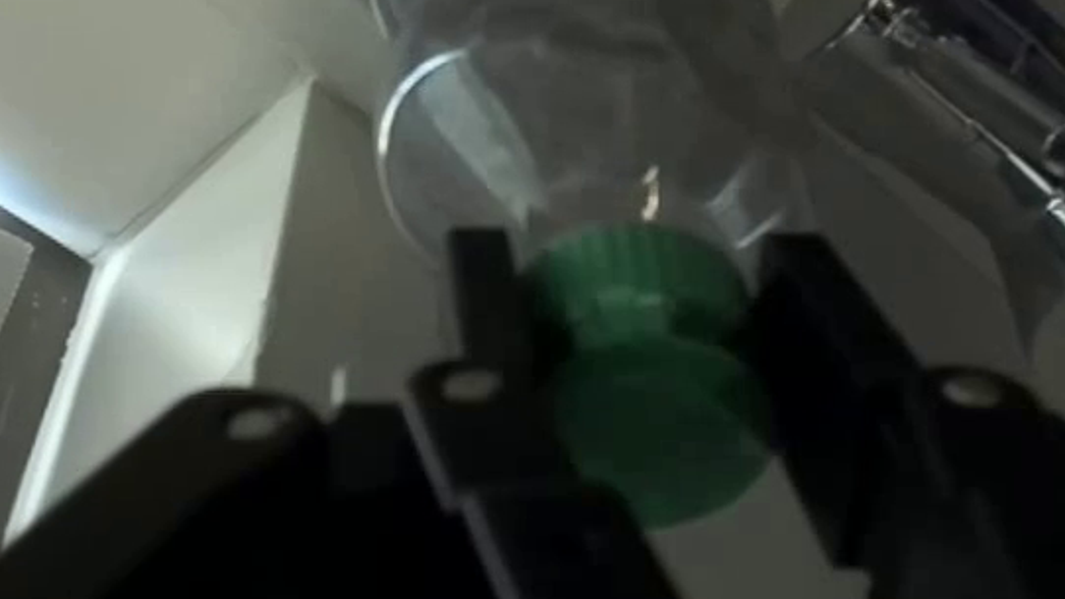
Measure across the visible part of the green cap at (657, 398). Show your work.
Physical size ~ 3.4 cm
Edges: (627, 223), (680, 523)
Size in pixels = sqrt((680 - 627)**2 + (523 - 223)**2) = 305 px
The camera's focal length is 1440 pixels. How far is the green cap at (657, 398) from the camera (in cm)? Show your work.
Distance = focal length * physical size / size in pixels = 1440 * 3.4 / 305 = 16.1 cm
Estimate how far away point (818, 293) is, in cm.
15.0
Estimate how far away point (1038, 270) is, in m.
0.322
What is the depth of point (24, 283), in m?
0.332
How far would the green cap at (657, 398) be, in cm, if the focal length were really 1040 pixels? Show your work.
Distance = focal length * physical size / size in pixels = 1040 * 3.4 / 305 = 11.6 cm
